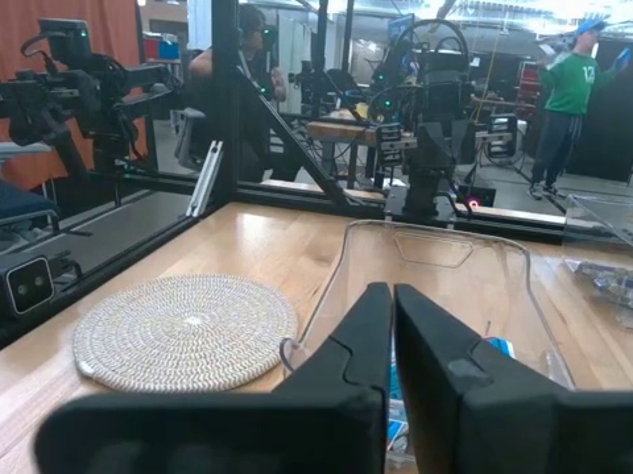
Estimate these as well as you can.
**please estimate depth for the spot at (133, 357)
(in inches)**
14.6 in

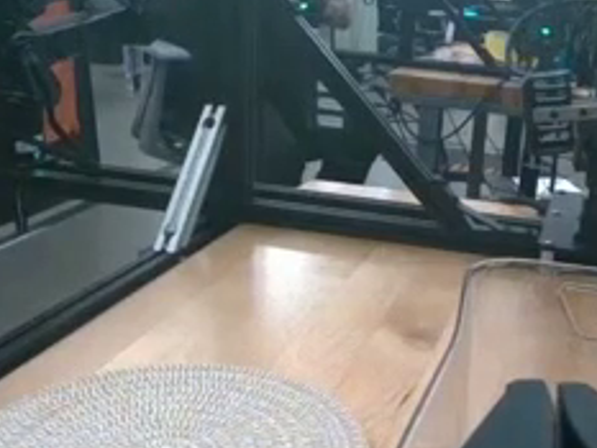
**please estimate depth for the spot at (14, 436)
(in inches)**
17.7 in

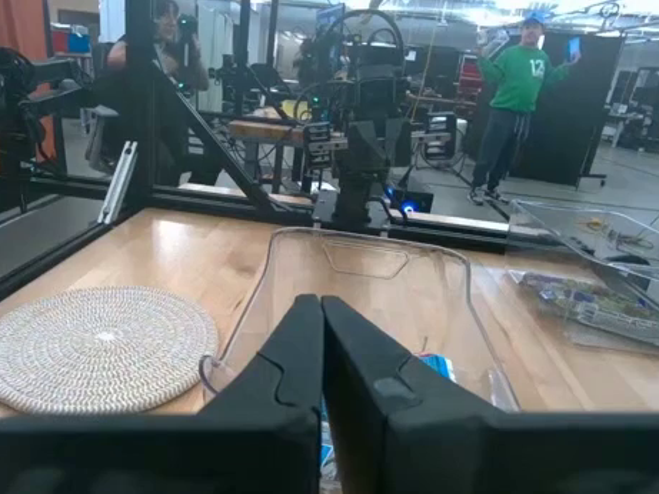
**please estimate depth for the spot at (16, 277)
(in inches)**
18.7 in

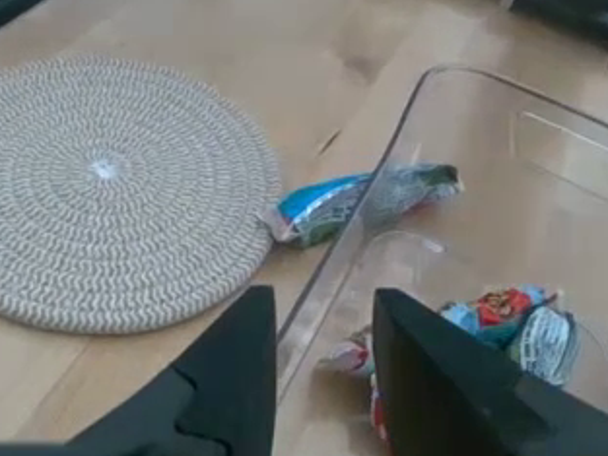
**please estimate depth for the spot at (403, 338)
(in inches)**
3.5 in

